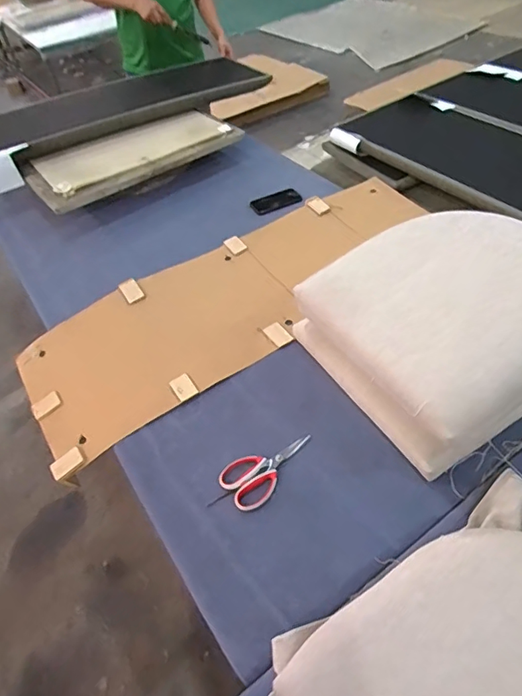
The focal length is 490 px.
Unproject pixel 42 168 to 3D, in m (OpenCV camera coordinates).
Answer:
(-0.735, -0.607, 1.657)

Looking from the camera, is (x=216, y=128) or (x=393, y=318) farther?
(x=216, y=128)

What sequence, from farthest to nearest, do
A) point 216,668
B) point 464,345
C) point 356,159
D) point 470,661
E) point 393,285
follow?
point 356,159 → point 216,668 → point 393,285 → point 464,345 → point 470,661

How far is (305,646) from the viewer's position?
690 mm

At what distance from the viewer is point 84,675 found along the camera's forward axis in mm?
1449

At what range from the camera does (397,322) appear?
2.869 feet

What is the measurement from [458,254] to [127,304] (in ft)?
2.617

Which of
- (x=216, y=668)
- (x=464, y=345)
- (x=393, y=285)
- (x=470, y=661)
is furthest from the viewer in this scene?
(x=216, y=668)

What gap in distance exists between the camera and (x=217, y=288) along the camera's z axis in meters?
1.339

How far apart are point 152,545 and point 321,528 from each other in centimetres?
105.8

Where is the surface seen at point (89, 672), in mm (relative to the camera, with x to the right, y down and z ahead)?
(-495, 937, 1453)

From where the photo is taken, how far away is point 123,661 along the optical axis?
1464 millimetres

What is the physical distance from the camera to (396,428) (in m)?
0.895

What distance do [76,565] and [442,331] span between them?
58.59 inches

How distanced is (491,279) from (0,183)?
1.626 m

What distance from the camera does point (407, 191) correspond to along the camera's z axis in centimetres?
157.2

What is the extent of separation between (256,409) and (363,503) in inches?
11.45

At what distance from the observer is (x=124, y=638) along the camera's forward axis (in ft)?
4.968

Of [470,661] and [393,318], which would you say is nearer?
[470,661]

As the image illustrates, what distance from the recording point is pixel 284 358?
43.89 inches

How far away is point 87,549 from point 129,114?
156.4 cm

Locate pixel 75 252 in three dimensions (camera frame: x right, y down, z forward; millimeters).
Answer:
(-626, -324, 1663)

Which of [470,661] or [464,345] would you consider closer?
[470,661]
